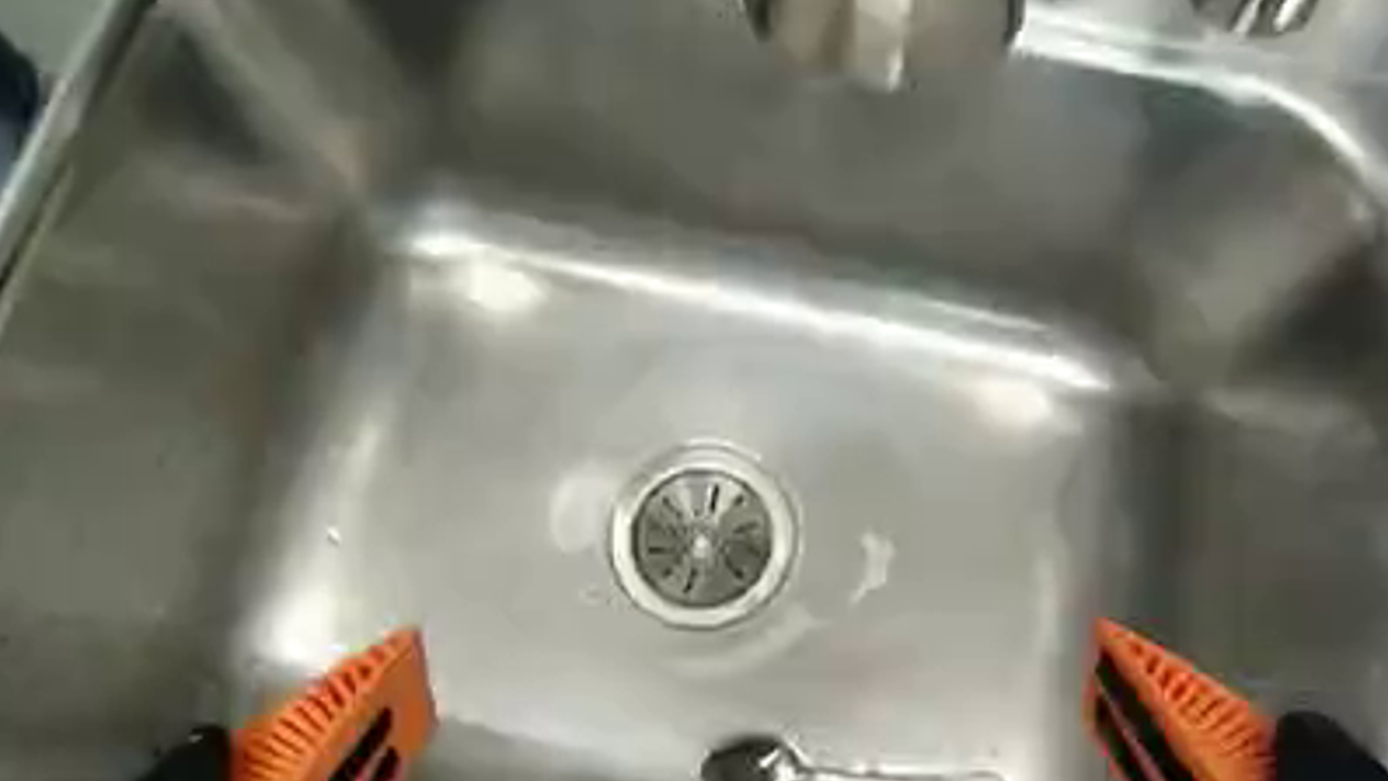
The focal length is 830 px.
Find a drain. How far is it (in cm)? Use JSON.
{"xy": [706, 524], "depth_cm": 50.4}
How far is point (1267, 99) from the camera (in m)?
0.348
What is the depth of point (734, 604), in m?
0.491
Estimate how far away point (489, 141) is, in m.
0.481
